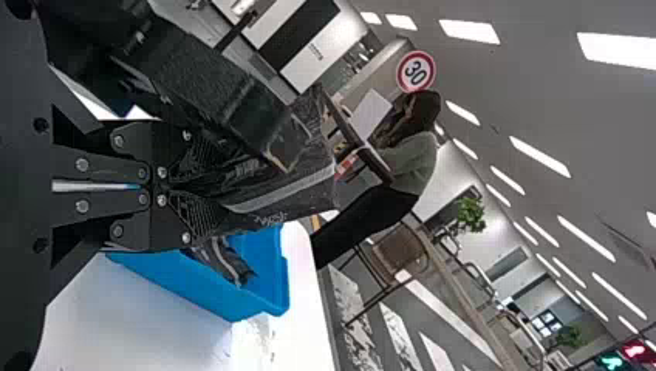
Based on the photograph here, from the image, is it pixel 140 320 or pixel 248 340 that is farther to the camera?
pixel 248 340

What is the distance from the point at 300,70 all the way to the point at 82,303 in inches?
265.60

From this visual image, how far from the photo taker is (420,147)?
197.4 cm

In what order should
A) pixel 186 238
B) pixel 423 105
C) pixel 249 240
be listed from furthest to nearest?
pixel 423 105
pixel 249 240
pixel 186 238

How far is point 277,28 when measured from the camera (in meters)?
6.410

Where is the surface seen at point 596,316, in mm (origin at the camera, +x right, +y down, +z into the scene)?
(5451, 2734, 6880)

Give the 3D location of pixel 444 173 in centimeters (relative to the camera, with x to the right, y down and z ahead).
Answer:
(246.1, -22.6, 737.2)

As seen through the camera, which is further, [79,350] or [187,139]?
[79,350]

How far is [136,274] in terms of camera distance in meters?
0.360

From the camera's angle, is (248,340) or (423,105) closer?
(248,340)

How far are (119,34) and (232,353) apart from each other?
37.0cm

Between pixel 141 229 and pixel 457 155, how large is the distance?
785.1 cm

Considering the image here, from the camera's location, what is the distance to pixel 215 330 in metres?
0.397

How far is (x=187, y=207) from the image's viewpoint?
16.1 cm

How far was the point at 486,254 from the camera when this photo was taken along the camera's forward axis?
7344 millimetres

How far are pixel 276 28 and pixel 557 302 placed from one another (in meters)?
8.262

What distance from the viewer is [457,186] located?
7326 millimetres

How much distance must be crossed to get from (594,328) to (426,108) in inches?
295.93

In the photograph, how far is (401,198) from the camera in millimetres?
2036

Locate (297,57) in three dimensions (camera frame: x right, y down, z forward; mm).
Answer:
(-679, -2462, 6526)

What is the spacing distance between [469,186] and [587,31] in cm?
502.5

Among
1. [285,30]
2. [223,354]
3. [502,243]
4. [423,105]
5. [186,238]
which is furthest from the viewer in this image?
[502,243]

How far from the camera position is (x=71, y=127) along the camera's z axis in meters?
0.122
